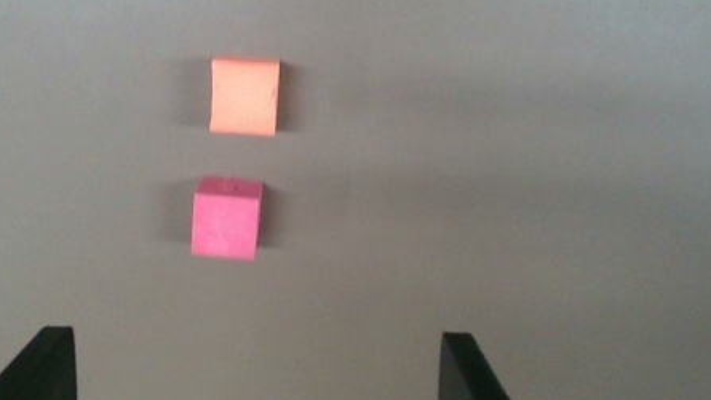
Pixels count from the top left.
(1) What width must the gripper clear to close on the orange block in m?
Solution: Probably around 0.057 meters.
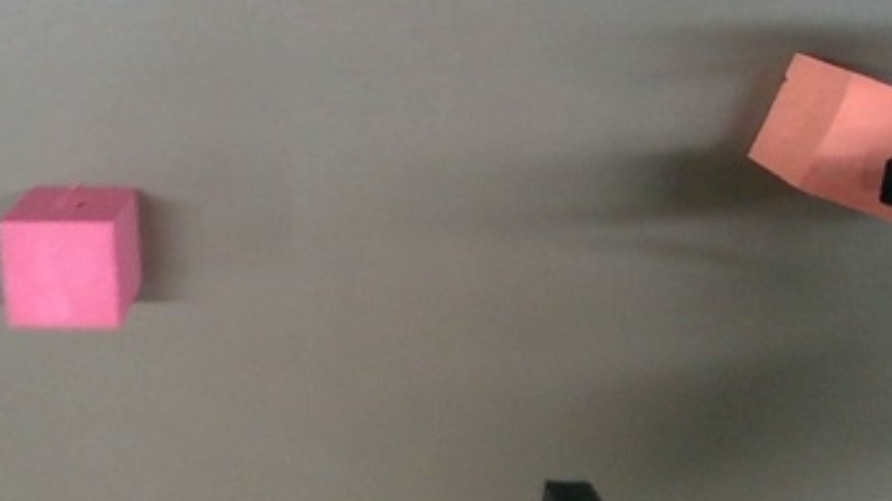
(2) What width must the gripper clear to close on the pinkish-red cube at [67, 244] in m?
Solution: Probably around 0.072 meters.
